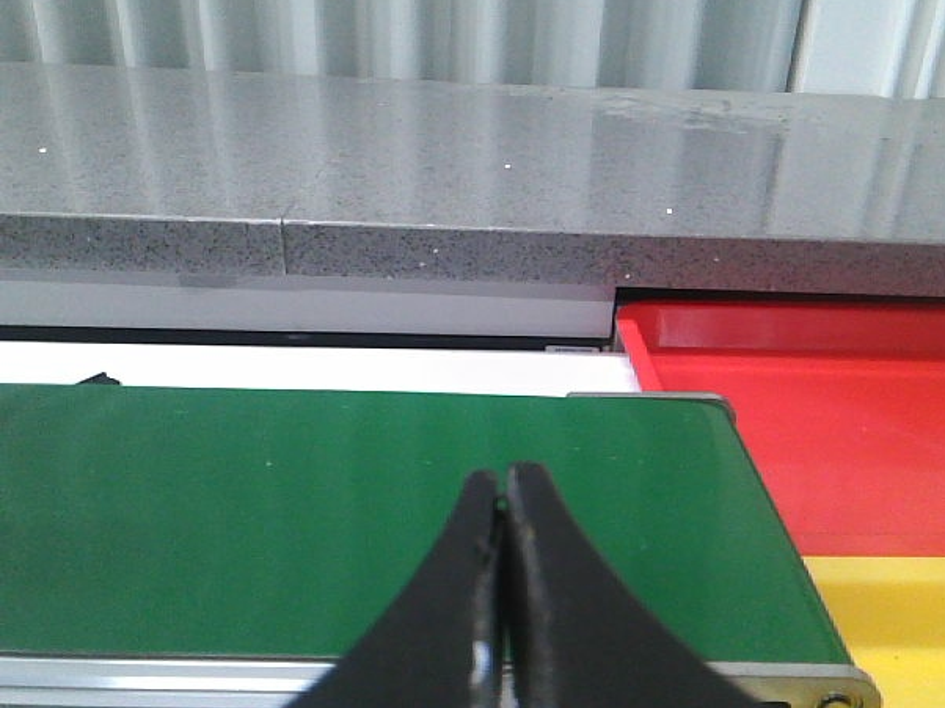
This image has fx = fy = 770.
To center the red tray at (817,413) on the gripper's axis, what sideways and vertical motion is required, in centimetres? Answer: 19.1 right; 15.3 down
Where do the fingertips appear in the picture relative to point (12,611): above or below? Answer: above
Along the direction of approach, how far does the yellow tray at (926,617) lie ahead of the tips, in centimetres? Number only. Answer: 15.5
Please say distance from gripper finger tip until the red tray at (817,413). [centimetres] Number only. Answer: 41.1
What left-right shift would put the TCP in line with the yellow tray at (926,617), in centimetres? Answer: 16.9 right
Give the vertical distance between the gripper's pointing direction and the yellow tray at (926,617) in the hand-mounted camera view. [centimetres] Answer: 15.4 down
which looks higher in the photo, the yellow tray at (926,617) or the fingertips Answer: the fingertips
